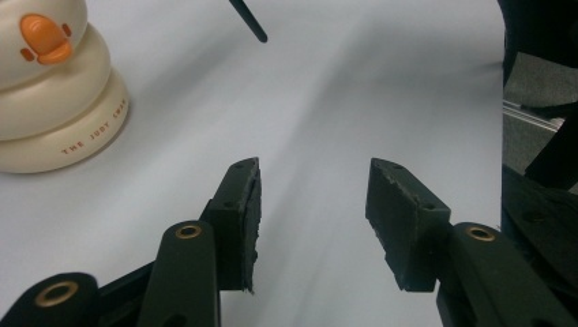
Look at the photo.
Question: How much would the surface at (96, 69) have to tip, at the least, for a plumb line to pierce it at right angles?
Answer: 82°

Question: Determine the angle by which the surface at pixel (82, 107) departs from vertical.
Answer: 13°

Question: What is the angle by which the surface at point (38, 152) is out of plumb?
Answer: 17°

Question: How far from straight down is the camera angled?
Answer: 34°

